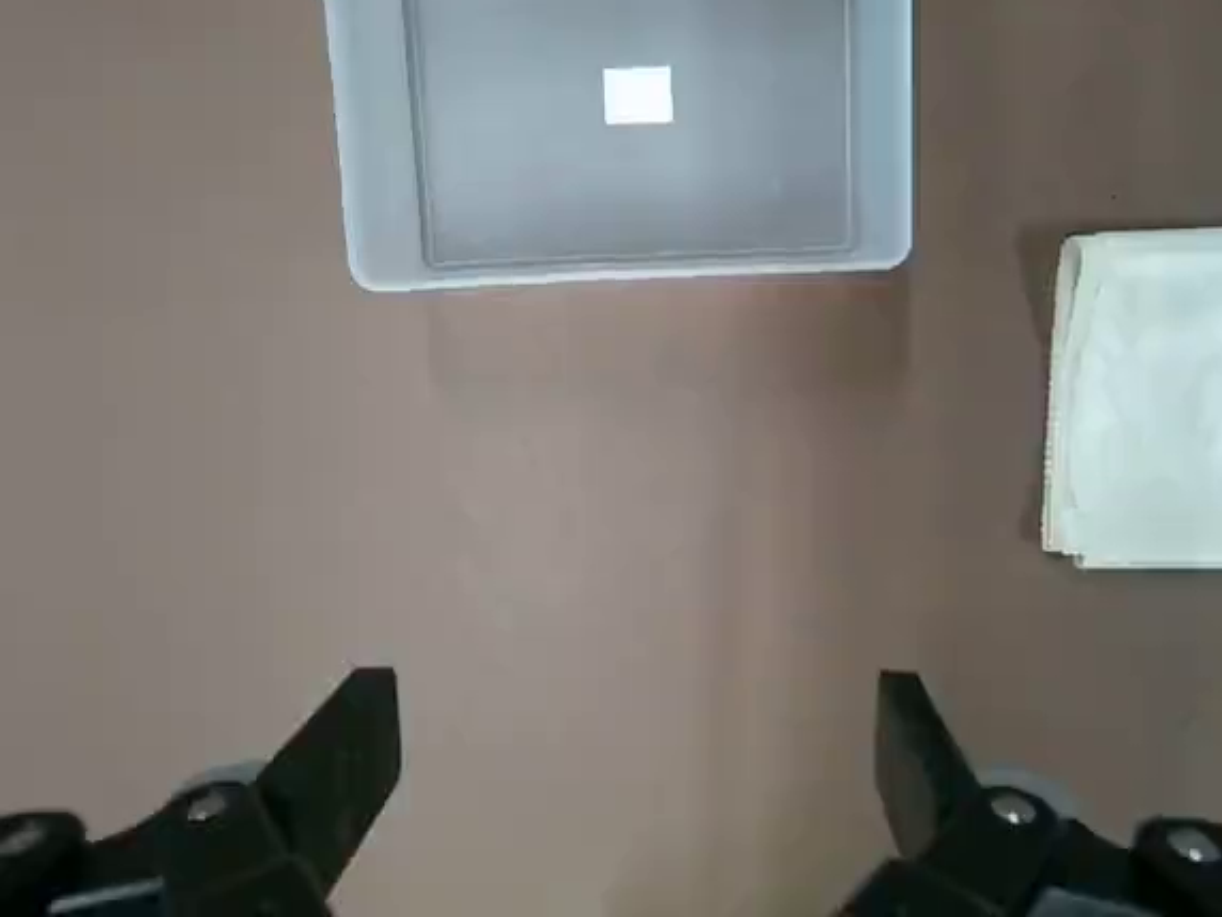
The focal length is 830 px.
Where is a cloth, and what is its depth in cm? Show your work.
Position in the image: (1208, 351)
Edges: (1204, 229), (1204, 565)
Span in the image = 565 - 229 = 336 px
Real span ~ 23.6 cm
Distance from the camera = focal length * real span / span in the image = 830 * 23.6 / 336 = 58.3 cm
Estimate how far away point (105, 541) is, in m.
0.60
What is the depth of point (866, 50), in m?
0.53
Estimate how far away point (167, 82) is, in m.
0.55
